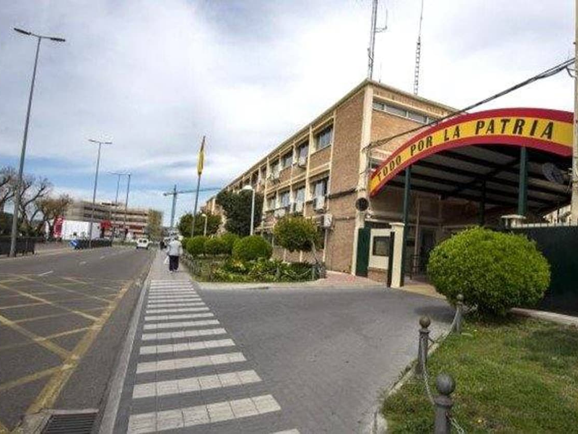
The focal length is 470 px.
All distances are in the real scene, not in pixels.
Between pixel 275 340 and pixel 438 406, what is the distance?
5.46 m

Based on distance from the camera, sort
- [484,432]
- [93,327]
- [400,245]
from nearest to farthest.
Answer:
[484,432] → [93,327] → [400,245]

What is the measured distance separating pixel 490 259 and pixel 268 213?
34.9 metres

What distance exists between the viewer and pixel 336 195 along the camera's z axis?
2678 cm

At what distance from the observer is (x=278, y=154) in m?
42.2

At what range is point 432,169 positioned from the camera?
71.2 feet

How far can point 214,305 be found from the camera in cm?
1319

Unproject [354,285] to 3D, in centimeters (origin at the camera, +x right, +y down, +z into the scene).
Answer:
(279, 289, 1969)

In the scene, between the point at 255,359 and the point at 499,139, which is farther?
the point at 499,139

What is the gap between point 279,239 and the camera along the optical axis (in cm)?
2387

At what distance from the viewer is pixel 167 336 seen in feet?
30.1

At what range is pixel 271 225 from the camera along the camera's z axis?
4321 cm

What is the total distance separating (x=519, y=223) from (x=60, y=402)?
11710 mm

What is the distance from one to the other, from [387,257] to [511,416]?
633 inches

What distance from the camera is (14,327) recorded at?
29.6 feet

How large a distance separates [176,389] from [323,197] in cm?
2338

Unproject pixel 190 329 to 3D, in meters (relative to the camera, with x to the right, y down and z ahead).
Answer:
(-2.07, 2.37, 9.84)

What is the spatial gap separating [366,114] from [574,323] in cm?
1632

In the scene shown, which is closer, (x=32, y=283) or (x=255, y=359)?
(x=255, y=359)

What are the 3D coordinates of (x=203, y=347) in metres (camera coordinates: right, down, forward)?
(-1.51, 2.32, 8.28)

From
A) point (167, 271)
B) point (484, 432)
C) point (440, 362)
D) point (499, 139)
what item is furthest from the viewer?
point (167, 271)

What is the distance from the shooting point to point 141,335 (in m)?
9.26
